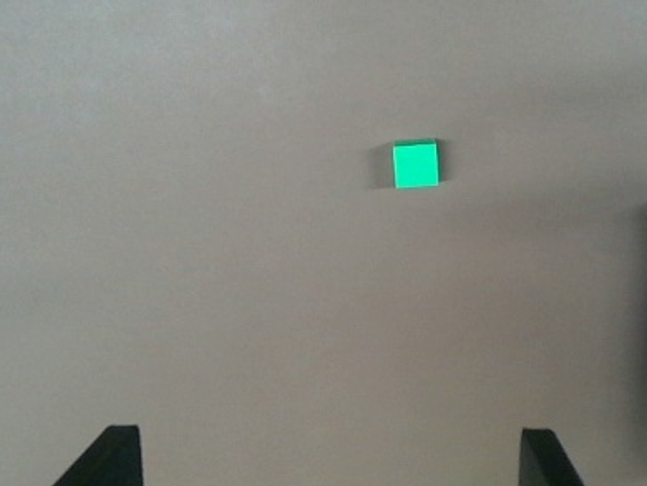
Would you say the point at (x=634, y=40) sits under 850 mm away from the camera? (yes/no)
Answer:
Yes
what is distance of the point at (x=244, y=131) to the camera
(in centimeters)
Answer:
55.5 cm
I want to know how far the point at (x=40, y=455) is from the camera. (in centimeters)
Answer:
67.2 cm
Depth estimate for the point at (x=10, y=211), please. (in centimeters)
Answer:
59.8 cm
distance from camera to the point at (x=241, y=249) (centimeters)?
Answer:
58.6 cm
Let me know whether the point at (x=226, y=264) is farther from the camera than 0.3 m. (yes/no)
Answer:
Yes
